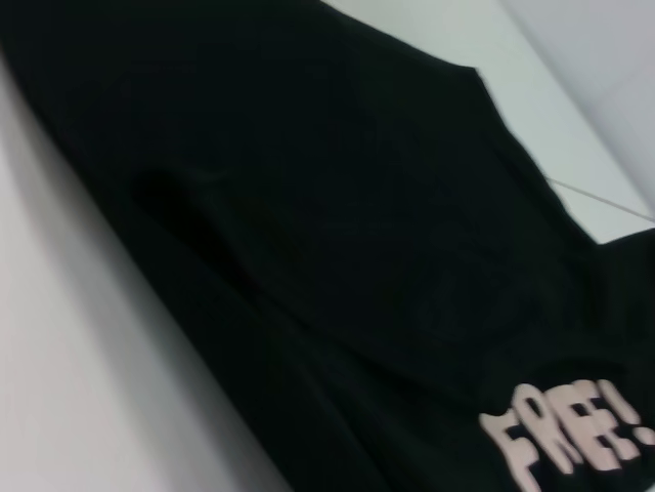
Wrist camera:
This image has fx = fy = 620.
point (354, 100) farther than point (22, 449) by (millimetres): 257
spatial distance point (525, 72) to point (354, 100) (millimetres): 494
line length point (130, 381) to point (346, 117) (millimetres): 255
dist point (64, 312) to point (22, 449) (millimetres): 48
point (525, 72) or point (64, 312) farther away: point (525, 72)
